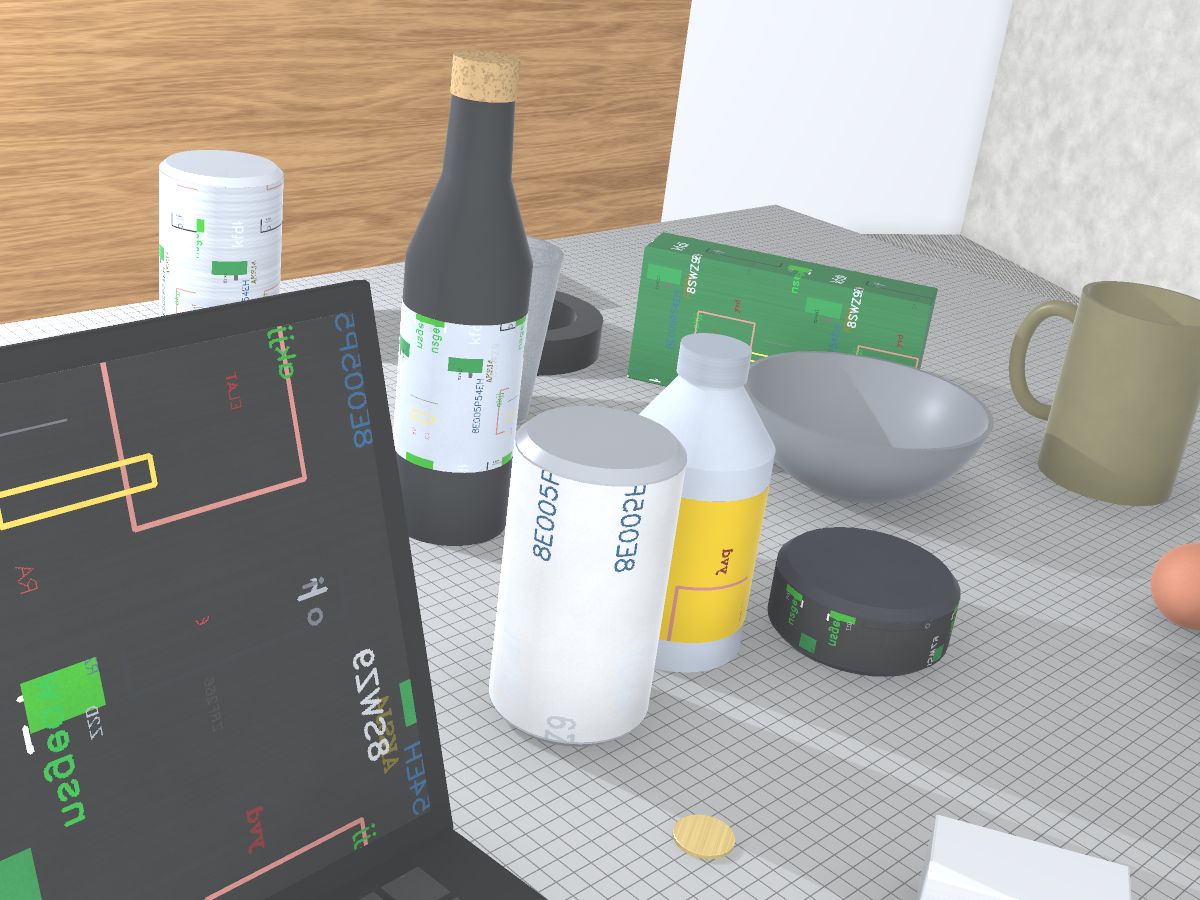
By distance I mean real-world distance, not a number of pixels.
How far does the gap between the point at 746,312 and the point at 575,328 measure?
0.116 metres

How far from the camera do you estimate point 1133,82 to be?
160.54 inches

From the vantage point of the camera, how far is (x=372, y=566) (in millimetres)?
482

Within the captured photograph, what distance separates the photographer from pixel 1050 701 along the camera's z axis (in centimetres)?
65.7

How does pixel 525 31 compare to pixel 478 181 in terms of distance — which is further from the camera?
pixel 525 31

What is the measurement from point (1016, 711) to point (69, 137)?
0.781m

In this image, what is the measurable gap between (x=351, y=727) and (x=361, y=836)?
0.037m

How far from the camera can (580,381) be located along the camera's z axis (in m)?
0.943

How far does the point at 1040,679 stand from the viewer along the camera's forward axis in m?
0.674

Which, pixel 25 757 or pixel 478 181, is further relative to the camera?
pixel 478 181

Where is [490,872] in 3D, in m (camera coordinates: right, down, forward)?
(-0.037, 0.141, 0.493)

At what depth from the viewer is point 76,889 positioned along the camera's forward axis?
1.347 ft

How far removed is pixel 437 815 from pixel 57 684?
0.153 meters

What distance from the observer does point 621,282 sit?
3.754ft

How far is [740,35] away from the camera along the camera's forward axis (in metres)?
4.246

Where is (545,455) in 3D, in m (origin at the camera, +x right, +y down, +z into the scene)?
(-0.020, 0.002, 0.540)

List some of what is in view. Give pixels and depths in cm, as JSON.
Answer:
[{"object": "can", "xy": [218, 229], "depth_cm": 88.1}, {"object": "bowl", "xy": [866, 416], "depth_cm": 89.3}]

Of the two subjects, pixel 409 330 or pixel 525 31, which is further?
pixel 525 31
